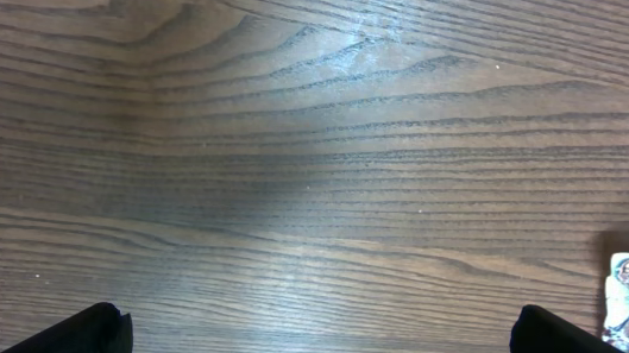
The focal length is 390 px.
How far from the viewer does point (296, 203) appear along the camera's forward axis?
0.23m

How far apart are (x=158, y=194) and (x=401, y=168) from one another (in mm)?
144

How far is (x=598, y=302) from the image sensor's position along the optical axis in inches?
11.34

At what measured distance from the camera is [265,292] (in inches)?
9.79

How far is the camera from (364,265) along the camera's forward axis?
0.827 feet

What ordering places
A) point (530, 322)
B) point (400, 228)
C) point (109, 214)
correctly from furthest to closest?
point (400, 228)
point (109, 214)
point (530, 322)

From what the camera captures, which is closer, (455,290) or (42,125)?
(42,125)

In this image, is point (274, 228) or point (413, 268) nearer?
point (274, 228)

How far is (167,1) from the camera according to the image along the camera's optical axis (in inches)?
7.64

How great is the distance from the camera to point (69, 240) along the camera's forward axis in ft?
0.73

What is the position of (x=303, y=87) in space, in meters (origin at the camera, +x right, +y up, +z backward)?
(-0.006, 0.049, -0.215)

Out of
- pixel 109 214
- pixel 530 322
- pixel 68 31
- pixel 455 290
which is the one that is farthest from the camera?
pixel 455 290

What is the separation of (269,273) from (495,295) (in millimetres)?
162

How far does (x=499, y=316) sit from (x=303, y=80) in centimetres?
22.0

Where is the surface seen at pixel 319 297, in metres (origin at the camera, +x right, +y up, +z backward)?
(0.003, -0.081, -0.255)

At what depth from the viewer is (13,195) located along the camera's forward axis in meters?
0.21

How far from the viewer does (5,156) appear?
0.669 feet

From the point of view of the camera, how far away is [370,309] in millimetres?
263

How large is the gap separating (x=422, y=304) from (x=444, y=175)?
0.310ft

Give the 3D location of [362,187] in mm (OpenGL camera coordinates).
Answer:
(29, -7, -236)

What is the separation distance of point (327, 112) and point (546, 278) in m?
0.20

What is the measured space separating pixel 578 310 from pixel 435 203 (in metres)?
0.15

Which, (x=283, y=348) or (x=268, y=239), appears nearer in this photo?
(x=268, y=239)
